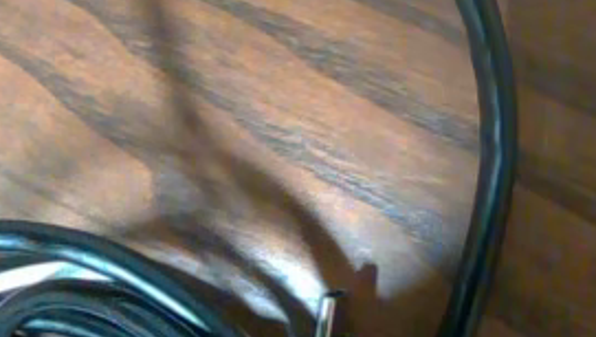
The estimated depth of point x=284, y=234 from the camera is 11 cm.
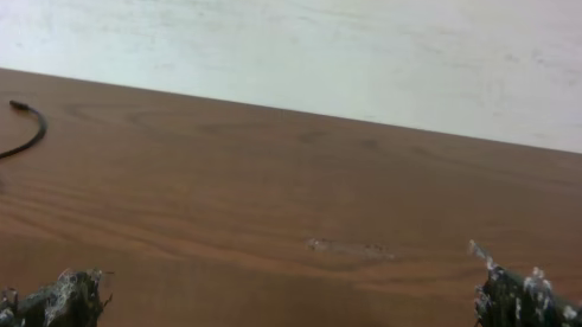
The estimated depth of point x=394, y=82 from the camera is 56 cm.
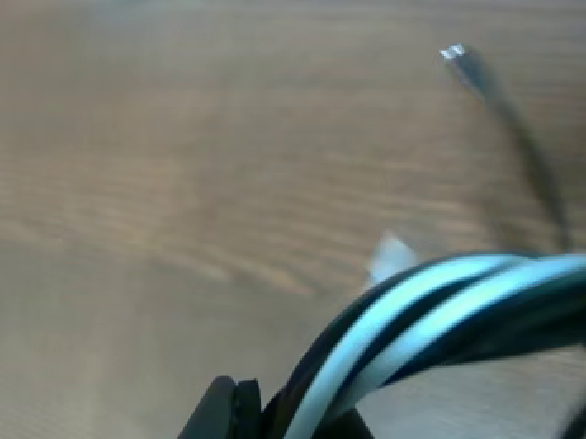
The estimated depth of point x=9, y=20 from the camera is 56 cm.
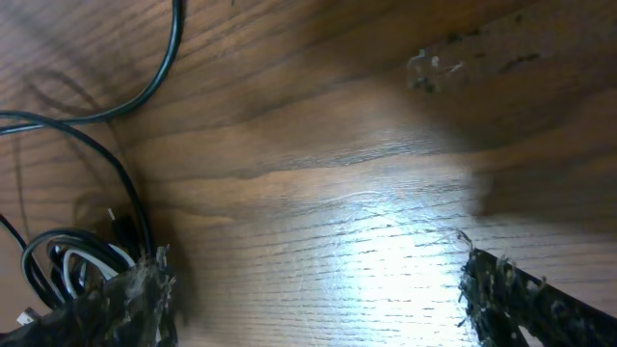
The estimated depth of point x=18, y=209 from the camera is 24 cm.
